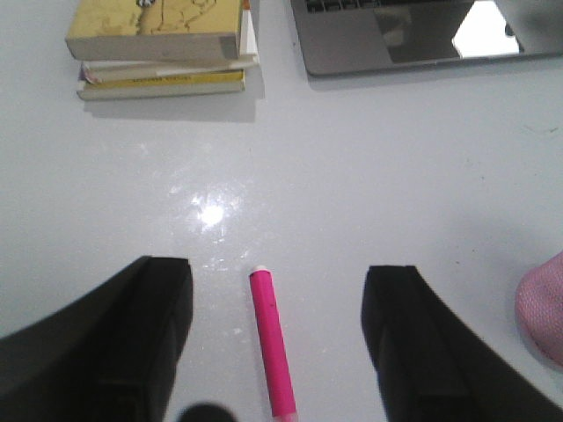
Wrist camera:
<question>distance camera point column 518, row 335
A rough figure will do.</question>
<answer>Approximately 30 centimetres.</answer>
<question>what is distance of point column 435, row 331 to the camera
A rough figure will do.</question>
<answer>9 centimetres from the camera.</answer>
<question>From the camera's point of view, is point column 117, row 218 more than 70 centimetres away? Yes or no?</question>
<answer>no</answer>
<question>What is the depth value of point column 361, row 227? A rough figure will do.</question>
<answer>I'd estimate 34 centimetres.</answer>
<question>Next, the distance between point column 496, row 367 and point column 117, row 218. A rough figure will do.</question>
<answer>The distance is about 32 centimetres.</answer>
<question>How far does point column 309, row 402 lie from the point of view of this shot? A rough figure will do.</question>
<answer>28 centimetres from the camera.</answer>
